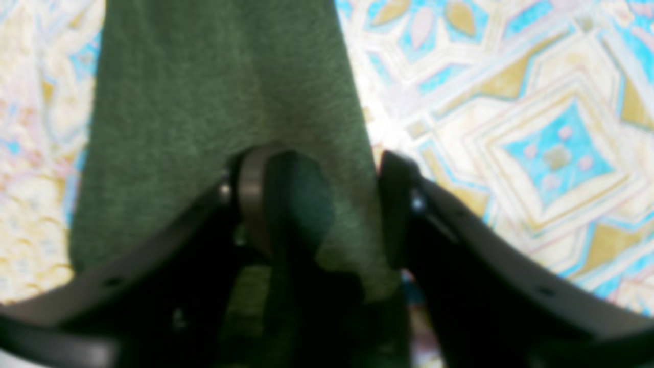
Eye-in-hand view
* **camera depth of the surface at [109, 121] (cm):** 12.9
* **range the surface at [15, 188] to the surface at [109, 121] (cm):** 8.9
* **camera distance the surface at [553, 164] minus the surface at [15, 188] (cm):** -5.7
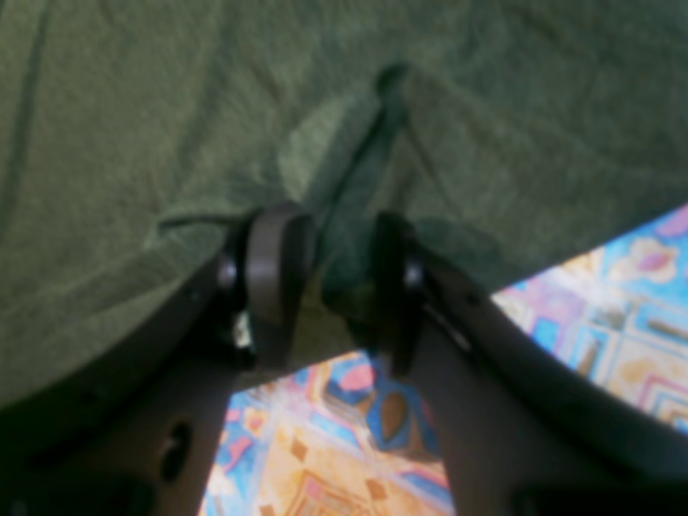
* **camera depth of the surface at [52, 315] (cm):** 18.7
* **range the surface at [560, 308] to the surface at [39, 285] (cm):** 23.6
